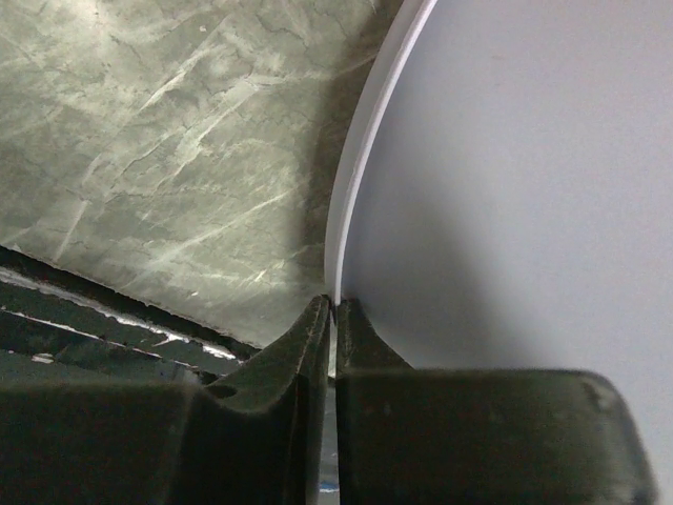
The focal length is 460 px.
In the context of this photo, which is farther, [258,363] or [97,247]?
[97,247]

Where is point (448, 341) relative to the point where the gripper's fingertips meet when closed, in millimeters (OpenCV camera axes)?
(37, 11, 0)

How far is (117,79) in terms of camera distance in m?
0.09

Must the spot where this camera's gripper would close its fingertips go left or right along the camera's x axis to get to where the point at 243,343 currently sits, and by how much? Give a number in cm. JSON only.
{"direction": "left", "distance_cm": 3.3}

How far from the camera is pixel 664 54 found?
115mm

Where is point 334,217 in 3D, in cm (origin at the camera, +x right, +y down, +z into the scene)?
(0.0, -1.0, 13.0)

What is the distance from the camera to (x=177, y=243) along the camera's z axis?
125mm

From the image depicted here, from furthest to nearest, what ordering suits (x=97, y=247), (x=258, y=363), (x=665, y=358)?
(x=665, y=358), (x=97, y=247), (x=258, y=363)

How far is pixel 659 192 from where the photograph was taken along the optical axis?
12.8cm

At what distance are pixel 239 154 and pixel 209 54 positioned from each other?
0.085ft

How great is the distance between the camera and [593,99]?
0.401 ft

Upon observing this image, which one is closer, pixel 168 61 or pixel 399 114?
pixel 168 61

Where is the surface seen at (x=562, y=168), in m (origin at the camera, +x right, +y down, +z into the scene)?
(0.066, -0.024, 0.130)

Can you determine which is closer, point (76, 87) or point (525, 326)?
point (76, 87)

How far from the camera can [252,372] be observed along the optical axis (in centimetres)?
8.6

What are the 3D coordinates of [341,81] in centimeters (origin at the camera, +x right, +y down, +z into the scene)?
(0.1, -4.6, 12.3)

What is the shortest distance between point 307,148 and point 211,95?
32 mm

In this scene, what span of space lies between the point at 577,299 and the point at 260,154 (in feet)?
0.35

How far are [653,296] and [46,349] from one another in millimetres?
174

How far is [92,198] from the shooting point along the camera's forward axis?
0.11 m

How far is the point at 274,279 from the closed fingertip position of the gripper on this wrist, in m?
0.02

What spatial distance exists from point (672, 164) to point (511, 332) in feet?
0.22

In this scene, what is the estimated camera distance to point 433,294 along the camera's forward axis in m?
0.14

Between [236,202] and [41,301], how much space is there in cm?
5.3

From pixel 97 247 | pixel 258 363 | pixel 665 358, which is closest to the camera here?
pixel 258 363

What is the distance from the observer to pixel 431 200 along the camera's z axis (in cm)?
13.5

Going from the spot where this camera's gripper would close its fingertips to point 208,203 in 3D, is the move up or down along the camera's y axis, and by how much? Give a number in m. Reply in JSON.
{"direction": "up", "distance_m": 0.031}
